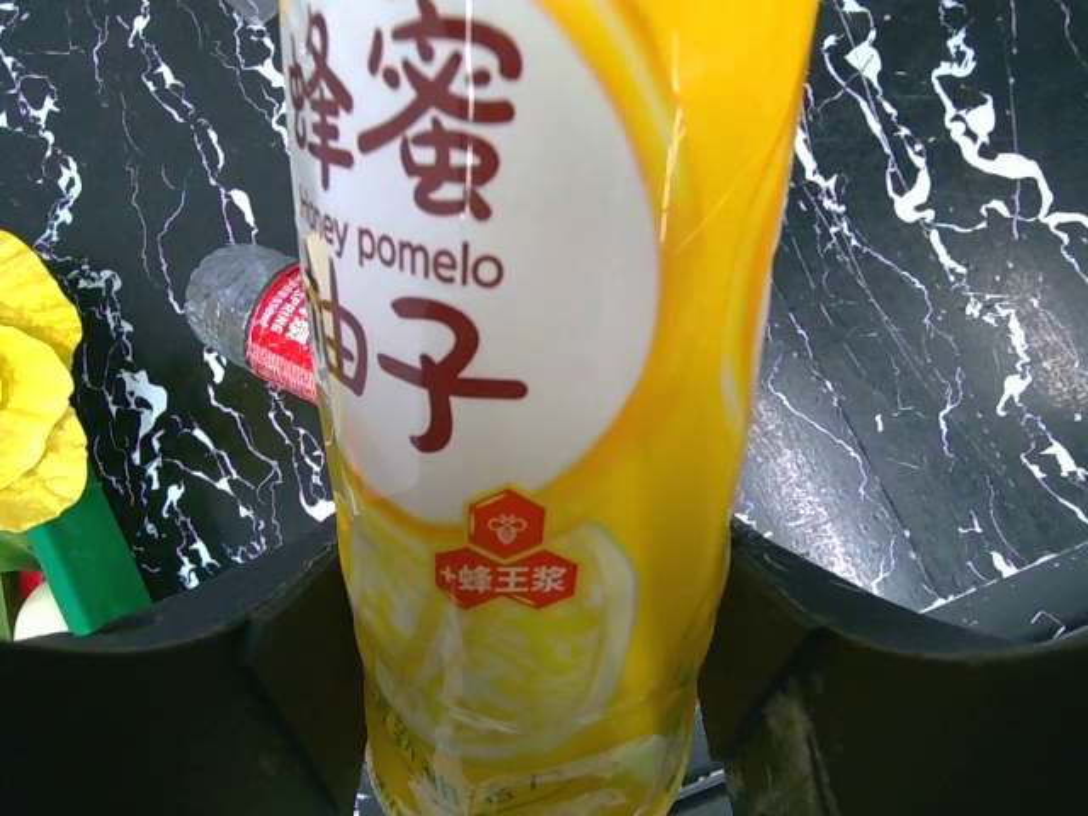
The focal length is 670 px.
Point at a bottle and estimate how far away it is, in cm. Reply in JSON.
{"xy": [538, 182], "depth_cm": 5.8}
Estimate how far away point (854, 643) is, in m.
0.065
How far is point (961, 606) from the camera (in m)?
0.317
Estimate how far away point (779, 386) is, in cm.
33.3
